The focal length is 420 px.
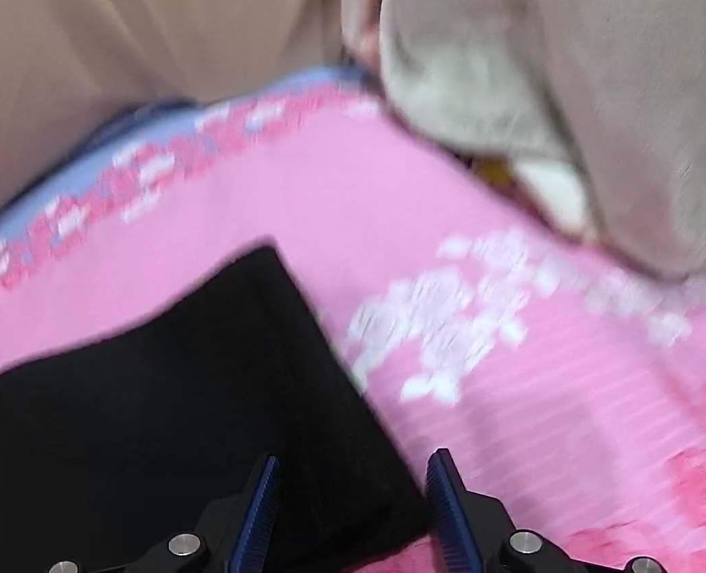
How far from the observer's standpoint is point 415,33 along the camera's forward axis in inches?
10.05

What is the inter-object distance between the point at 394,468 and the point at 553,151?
0.713 ft

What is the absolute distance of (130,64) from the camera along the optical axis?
1.098 ft

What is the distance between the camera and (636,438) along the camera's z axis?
11.2 cm

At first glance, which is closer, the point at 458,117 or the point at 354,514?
the point at 354,514

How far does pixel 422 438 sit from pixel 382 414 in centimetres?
1.7

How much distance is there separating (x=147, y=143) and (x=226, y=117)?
0.089m

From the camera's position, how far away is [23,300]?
0.258 m

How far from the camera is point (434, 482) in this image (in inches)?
4.01

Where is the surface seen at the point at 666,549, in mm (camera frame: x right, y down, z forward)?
(97, 74, 82)

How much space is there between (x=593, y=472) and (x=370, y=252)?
13.6 cm

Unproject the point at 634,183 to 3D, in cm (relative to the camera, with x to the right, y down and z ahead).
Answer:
(15.5, -6.5, 19.3)

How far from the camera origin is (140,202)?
0.979 ft

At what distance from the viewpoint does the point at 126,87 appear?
1.184ft

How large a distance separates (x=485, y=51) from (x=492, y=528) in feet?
0.878

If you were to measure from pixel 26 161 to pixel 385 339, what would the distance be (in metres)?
0.474

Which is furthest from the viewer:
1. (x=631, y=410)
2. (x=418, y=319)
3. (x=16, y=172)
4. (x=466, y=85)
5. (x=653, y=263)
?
(x=16, y=172)

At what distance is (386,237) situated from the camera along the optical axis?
0.206 meters

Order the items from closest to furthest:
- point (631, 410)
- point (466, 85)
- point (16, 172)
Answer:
1. point (631, 410)
2. point (466, 85)
3. point (16, 172)

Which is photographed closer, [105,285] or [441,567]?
[441,567]

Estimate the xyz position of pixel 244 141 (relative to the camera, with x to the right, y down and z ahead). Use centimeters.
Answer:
(-8.6, -11.9, 31.8)

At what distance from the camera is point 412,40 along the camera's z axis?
0.851ft
